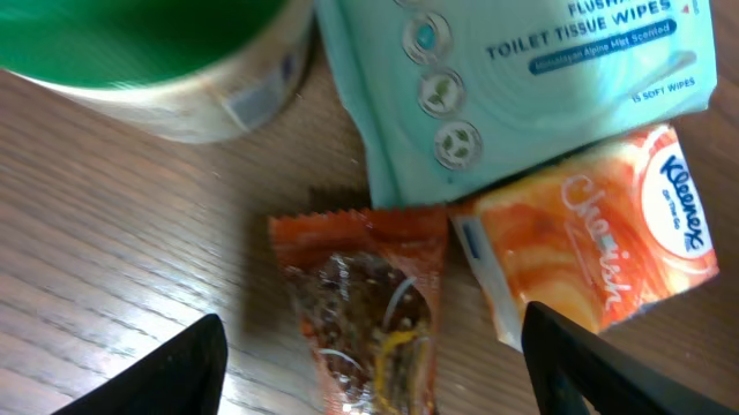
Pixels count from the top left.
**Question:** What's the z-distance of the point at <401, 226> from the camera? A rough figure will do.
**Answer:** I'd say 11cm.

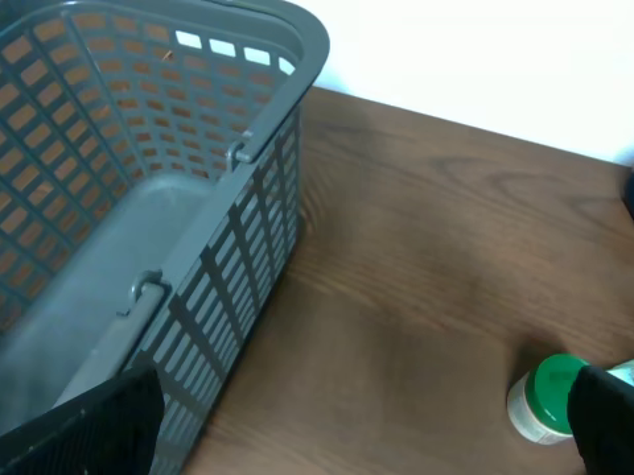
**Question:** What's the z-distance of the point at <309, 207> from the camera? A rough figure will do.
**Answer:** I'd say 58cm.

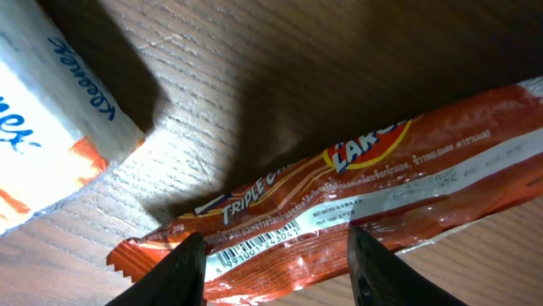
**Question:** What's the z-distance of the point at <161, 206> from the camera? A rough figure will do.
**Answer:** I'd say 11cm.

